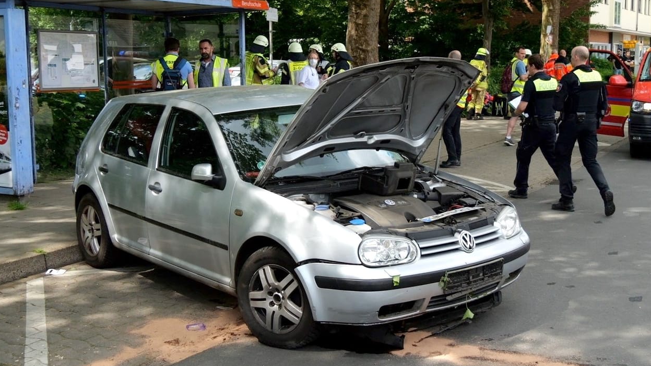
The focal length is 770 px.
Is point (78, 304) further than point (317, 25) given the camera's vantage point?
No

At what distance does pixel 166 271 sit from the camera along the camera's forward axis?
6.75 meters

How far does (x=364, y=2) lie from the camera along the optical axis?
14847 millimetres

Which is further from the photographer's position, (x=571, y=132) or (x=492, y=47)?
(x=492, y=47)

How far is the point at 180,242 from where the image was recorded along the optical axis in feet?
18.4

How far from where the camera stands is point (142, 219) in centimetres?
597

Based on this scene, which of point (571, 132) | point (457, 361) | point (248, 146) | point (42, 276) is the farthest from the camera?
point (571, 132)

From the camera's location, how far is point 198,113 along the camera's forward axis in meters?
5.69

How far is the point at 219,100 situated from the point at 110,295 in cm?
177

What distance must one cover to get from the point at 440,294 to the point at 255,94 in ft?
7.89

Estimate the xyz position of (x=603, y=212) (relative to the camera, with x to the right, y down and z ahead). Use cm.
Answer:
(323, 34, 884)

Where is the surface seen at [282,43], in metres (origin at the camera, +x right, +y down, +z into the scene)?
(-2.02, -6.53, 35.95)

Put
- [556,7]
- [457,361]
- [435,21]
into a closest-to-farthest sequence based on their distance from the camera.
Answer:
[457,361] → [556,7] → [435,21]

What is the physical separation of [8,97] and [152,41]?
379 centimetres

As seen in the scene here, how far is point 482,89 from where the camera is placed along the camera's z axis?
19194mm

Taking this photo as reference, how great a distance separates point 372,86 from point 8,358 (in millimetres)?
2901

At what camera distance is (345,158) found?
5.78m

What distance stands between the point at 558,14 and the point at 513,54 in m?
6.16

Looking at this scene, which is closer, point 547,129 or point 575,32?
point 547,129

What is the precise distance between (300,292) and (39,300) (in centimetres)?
249

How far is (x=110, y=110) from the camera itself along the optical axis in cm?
676

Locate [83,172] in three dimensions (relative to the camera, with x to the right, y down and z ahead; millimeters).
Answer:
(-2106, -94, 6801)

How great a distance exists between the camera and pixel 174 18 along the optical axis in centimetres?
1208
